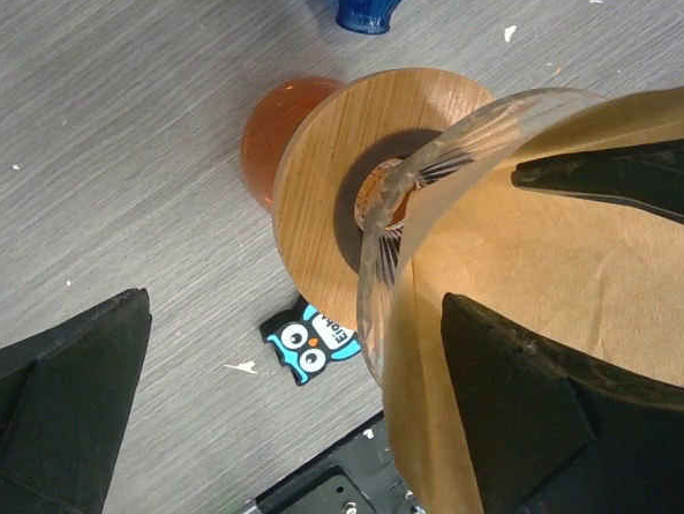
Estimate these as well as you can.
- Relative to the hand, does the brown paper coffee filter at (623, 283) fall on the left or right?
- It's right for the brown paper coffee filter at (623, 283).
